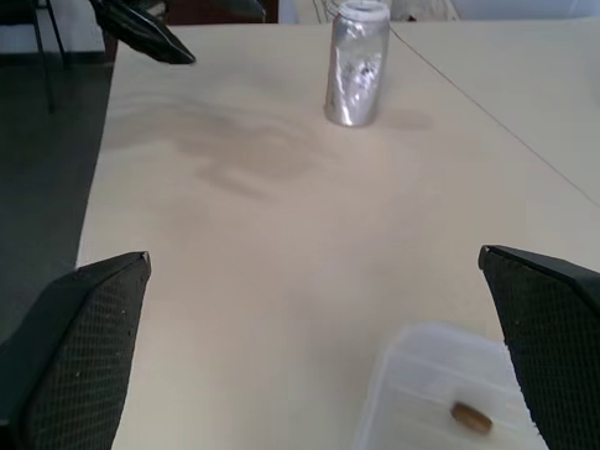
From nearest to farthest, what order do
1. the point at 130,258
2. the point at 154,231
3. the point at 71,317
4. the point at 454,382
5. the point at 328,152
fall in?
the point at 71,317, the point at 130,258, the point at 454,382, the point at 154,231, the point at 328,152

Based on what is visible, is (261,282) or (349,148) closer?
(261,282)

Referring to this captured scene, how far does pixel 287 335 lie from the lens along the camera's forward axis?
27.9 centimetres

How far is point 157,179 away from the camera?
15.52 inches

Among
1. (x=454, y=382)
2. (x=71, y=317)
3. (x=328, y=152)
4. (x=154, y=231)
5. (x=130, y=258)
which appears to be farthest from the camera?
(x=328, y=152)

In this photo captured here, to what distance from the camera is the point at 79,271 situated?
8.0cm

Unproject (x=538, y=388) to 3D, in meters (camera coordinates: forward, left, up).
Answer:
(0.083, -0.040, -0.027)

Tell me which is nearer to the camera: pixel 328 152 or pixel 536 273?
pixel 536 273

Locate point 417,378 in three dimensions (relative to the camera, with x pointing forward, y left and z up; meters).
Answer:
(0.256, -0.061, -0.080)

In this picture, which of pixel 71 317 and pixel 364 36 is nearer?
pixel 71 317

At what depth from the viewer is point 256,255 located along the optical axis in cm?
33.2

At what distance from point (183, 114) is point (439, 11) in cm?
104.8

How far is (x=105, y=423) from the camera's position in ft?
0.244

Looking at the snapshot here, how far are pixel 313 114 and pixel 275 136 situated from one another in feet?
0.205

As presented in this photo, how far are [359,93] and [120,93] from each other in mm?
251

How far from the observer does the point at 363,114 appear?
18.95 inches

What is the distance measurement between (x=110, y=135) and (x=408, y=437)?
358 millimetres

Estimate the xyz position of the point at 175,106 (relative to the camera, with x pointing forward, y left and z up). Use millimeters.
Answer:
(493, 127, 121)

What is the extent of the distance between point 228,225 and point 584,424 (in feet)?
0.986

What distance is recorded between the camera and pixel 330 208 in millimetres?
380

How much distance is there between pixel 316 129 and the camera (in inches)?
18.79

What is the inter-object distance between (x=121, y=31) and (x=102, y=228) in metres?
0.135

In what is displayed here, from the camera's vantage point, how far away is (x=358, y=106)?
0.475 m
